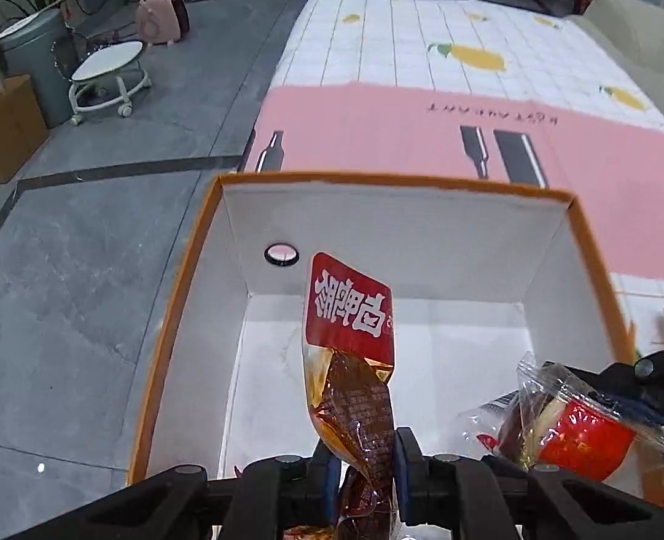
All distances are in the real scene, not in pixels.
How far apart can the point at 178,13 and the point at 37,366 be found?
1.48 meters

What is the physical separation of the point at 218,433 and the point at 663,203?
19.46 inches

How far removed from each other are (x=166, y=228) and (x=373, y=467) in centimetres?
93.3

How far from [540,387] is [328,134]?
388 millimetres

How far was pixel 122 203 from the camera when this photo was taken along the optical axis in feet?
3.38

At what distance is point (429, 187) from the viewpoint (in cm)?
25.1

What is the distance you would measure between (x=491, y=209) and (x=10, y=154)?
1.46 m

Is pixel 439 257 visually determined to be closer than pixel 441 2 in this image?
Yes

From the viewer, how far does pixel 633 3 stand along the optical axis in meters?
0.77

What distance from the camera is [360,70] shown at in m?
0.57

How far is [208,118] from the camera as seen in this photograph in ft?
4.10

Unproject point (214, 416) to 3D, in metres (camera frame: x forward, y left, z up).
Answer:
(0.254, 0.070, -0.084)

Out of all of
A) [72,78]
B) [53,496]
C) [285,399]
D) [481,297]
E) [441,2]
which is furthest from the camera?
[72,78]

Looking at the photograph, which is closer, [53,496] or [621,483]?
[621,483]

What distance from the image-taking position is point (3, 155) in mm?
1122

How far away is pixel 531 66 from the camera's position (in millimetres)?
611

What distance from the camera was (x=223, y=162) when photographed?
1.11m

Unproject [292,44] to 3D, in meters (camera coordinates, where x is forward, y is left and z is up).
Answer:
(0.647, 0.066, 0.349)

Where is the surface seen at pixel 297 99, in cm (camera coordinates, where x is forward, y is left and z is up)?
(52.7, 4.4, 20.5)

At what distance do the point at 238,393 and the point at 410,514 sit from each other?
0.21 metres

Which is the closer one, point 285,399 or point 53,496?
point 285,399

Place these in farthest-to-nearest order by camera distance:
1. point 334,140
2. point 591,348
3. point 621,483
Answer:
point 334,140
point 591,348
point 621,483

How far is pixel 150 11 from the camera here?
5.129 feet
